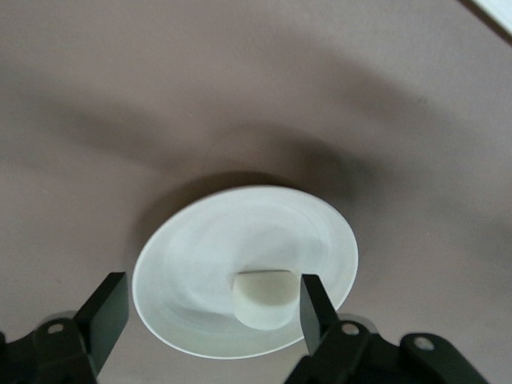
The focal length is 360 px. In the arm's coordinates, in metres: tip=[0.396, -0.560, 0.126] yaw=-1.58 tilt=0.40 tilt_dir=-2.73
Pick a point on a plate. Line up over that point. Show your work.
Plate: at (244, 229)
Going straight down, the gripper lands at: (193, 171)
Offset right in the image ~ 0.041 m
Offset up in the image ~ -0.061 m
Image right, in the arm's axes = (cos(yaw), sin(yaw)) = (cos(-1.58), sin(-1.58)) = (-0.009, -1.000)
Image up, in the arm's axes = (-sin(yaw), cos(yaw)) = (1.000, -0.009)
Move = offset right * image right + offset up * image up = 0.041 * (-0.009, -1.000) + (-0.061) * (1.000, -0.009) = (-0.061, -0.040) m
New position = tip + move = (0.396, -0.560) + (-0.061, -0.040) = (0.335, -0.600) m
Distance to move = sqrt((-0.061)**2 + (-0.040)**2) = 0.073 m
Lined up before moving (within 0.02 m)? 0.073 >= 0.02, so no
